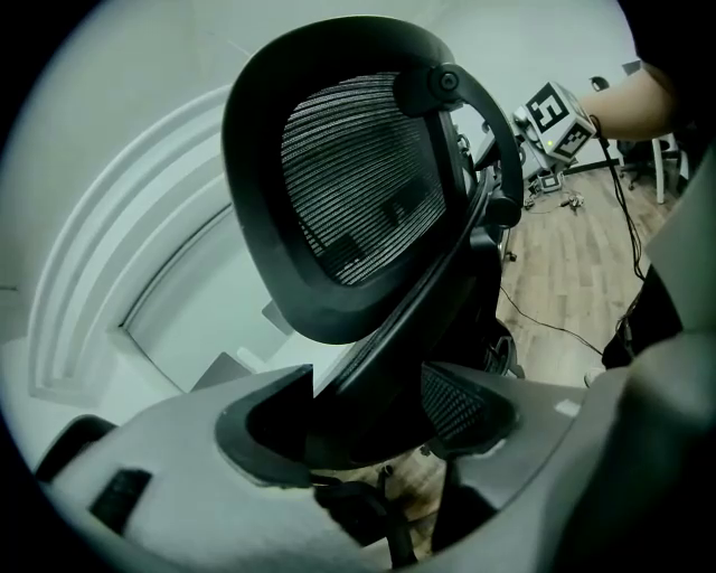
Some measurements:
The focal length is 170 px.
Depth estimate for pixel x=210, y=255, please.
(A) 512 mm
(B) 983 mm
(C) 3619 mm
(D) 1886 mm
(B)
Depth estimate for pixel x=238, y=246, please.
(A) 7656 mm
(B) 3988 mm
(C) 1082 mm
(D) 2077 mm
(C)
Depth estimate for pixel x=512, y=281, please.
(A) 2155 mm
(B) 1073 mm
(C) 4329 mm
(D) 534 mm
(B)
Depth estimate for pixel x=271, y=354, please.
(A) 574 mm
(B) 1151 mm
(B)
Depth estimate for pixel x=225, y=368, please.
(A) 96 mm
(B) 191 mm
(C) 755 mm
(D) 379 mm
(C)
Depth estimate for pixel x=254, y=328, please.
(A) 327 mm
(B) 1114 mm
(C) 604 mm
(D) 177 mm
(B)
